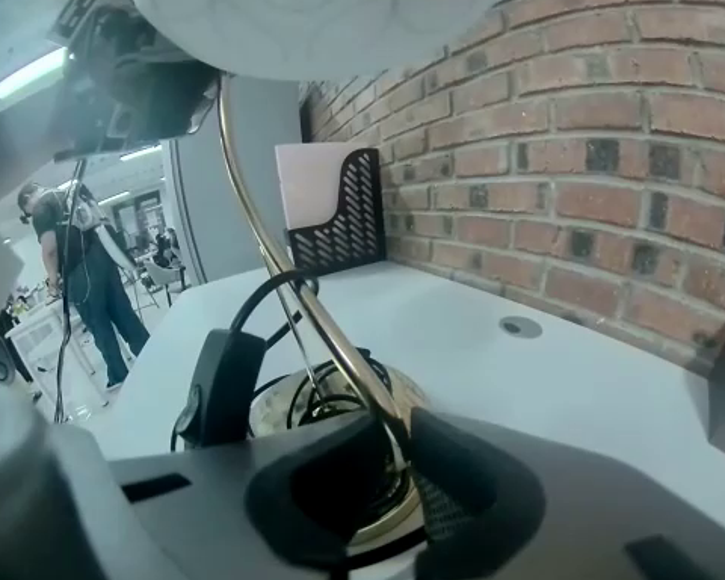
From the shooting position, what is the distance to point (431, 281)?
456 mm

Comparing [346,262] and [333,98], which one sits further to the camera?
[333,98]

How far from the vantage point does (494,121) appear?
270 millimetres

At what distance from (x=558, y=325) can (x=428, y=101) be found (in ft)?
1.531

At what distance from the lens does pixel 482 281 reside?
0.379 metres

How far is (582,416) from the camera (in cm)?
12.2

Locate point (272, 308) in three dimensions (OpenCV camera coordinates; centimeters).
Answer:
(-17.6, 3.6, 43.8)

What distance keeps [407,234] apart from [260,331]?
0.390m

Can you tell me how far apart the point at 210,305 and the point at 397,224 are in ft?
1.653

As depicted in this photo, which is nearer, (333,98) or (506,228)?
(506,228)

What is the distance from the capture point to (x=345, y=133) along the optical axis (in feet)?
2.256

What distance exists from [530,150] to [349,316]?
36.9 cm

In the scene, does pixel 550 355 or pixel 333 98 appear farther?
pixel 333 98

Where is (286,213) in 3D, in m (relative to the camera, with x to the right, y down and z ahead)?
(-0.187, -0.184, 0.541)

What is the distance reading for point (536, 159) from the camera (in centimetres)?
23.6

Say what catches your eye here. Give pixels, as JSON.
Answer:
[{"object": "person", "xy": [76, 251]}, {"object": "black cord plug", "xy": [221, 378]}]

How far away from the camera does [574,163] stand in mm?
192

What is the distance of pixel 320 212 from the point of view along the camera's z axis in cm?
55.3
